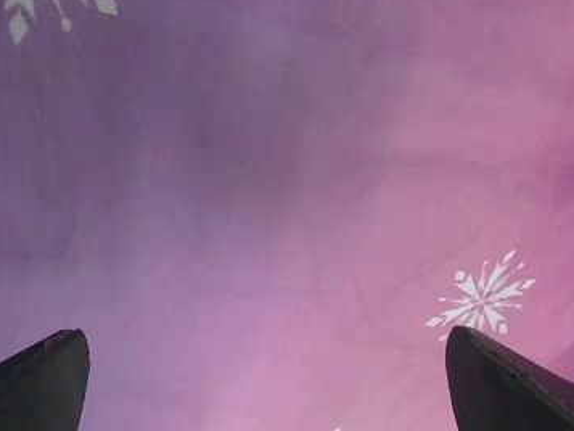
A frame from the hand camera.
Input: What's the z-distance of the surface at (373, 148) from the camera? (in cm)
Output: around 18.2 centimeters
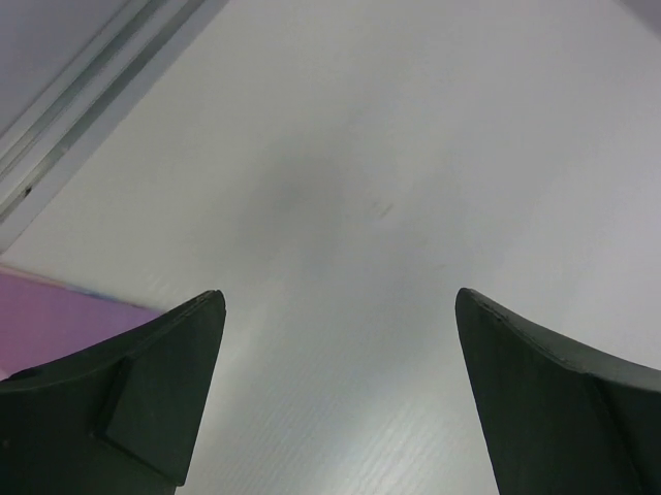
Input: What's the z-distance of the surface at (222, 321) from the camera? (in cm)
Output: around 14.8 centimeters
